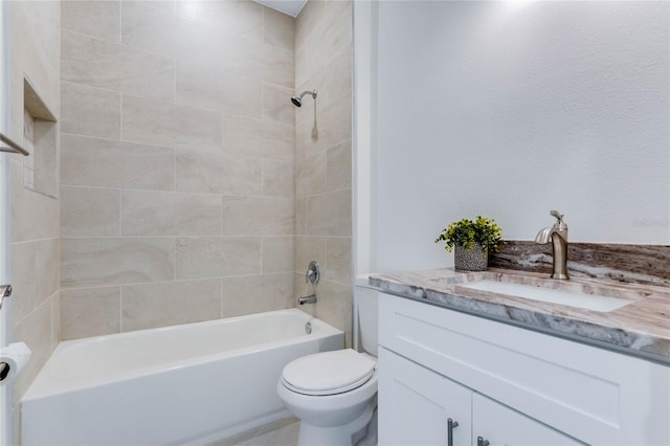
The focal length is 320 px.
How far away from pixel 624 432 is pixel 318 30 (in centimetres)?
245

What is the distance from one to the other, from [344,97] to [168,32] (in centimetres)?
121

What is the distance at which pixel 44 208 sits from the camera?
4.76 feet

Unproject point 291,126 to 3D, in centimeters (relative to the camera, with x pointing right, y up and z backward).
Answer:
(-34, 76, -249)

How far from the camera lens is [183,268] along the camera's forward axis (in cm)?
207

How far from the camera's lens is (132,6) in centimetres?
192

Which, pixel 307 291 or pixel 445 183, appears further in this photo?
pixel 307 291

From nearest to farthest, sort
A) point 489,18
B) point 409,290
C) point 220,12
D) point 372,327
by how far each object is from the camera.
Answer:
point 409,290, point 489,18, point 372,327, point 220,12

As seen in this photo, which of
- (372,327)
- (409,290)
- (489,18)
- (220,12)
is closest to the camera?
(409,290)

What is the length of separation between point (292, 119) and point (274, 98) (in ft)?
0.65

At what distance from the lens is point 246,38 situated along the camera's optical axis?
2.29m

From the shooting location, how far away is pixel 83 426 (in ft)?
4.10

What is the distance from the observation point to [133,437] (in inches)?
52.2

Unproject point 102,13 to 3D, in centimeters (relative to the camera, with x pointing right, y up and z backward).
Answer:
(-134, 121, -184)

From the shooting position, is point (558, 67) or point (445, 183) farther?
point (445, 183)

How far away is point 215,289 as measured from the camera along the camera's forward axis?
2.17 metres

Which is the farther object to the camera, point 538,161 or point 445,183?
point 445,183

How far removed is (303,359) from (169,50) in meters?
2.03

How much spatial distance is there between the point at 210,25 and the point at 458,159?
189 centimetres

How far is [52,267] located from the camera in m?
1.60

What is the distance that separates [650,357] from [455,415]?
1.40 feet

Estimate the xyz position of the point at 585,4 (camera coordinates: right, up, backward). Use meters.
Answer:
(0.81, 0.70, -1.03)

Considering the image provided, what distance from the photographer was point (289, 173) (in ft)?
8.14
